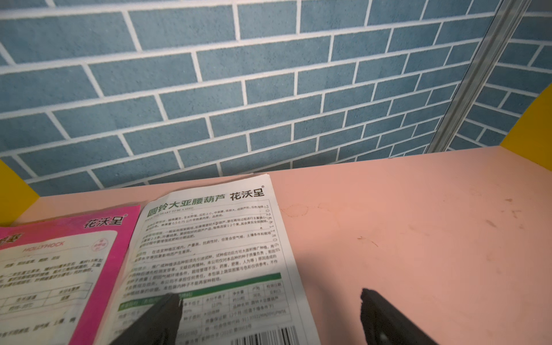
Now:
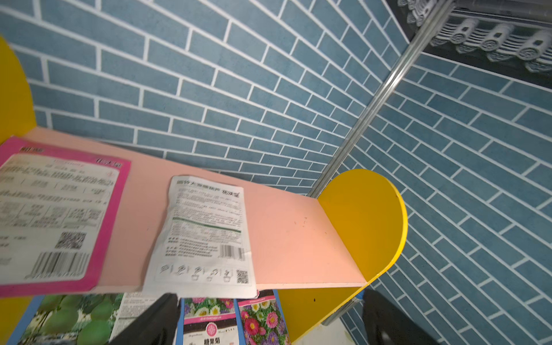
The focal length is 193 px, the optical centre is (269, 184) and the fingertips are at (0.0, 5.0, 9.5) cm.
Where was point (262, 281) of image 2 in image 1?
out of view
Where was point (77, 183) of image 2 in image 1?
[40, 285]
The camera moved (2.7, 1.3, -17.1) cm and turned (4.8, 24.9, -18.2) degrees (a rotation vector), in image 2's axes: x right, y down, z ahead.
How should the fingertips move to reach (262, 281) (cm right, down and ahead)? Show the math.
Match in image 1: out of view, so can't triangulate
Depth by eye ≈ 24.1 cm
Right of the camera ≈ -0.9 cm
Down from the camera ≈ 11.2 cm
From the fingertips = (right, down, depth) − fingertips = (-0.9, 11.2, 24.1) − (0.0, 5.0, 9.5) = (-0.9, 6.2, 14.6) cm
Between the fingers? no
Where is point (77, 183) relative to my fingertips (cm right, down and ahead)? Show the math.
Match in image 1: (40, 285)
Lens distortion: small
With the camera's turn undone = (40, 285) rotated by (-4.8, -24.9, 18.2) degrees = (-604, 254)
Parallax in x = -604 − 77 = -681 px
Pixels from centre = -604 − 269 = -873 px
Depth = (focal length × move right − pixels from centre × move ahead) / parallax = (193 × 2.7 − (-873) × (-17.1)) / (-681) = (521.1 − 14928.3) / (-681) = -14407.2 / (-681) = 21.2 cm
Right of the camera = (x − centre x) × depth / focal length = (77 − 269) × 21.2 / 193 = -21.1 cm
Down from the camera = (y − centre y) × depth / focal length = (183 − 184) × 21.2 / 193 = -0.1 cm
From the fingertips = (right, down, depth) − fingertips = (-21.1, -0.1, 21.2) − (0.0, 5.0, 9.5) = (-21.1, -5.1, 11.7) cm
Between the fingers? no
